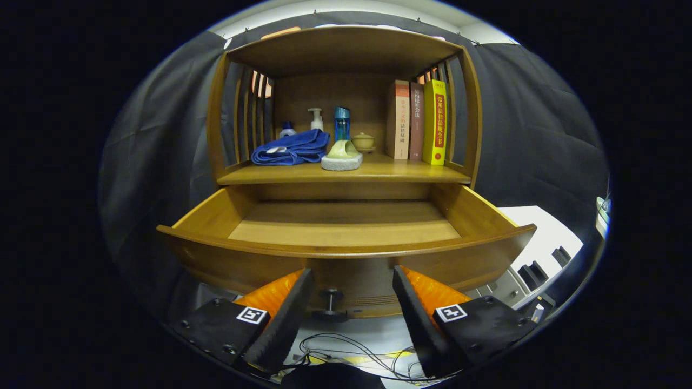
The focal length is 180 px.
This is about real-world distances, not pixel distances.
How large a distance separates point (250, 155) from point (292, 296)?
1.616 feet

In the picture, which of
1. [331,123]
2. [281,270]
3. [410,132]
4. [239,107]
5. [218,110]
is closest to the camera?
[281,270]

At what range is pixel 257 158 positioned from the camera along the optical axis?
15.39 inches

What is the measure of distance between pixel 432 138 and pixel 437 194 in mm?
175

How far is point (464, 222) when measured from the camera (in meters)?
0.315

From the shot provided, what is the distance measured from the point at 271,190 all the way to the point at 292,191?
6.7 cm

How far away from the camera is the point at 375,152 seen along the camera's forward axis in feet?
2.030

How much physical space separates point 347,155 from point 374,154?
0.262 m

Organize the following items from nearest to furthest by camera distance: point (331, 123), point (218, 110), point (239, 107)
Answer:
point (218, 110)
point (239, 107)
point (331, 123)

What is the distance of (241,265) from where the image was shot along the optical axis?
0.142 metres

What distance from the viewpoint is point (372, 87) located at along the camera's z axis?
1.719 feet

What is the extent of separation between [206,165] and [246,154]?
62.2 cm

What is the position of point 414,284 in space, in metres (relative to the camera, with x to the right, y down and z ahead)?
(0.045, 0.069, 0.109)

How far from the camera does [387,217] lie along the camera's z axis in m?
0.407

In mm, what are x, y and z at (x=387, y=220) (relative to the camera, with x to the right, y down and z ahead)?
(82, 48, 397)

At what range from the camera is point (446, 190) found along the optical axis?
383mm

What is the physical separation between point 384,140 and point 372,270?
597 mm

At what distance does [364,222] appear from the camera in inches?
15.38

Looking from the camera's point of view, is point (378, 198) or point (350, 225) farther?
point (378, 198)

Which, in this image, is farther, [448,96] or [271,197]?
[271,197]

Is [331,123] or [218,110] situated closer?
[218,110]

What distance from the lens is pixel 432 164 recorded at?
427 mm

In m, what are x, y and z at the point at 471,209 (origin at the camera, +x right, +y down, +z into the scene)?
(0.235, 0.018, 0.290)
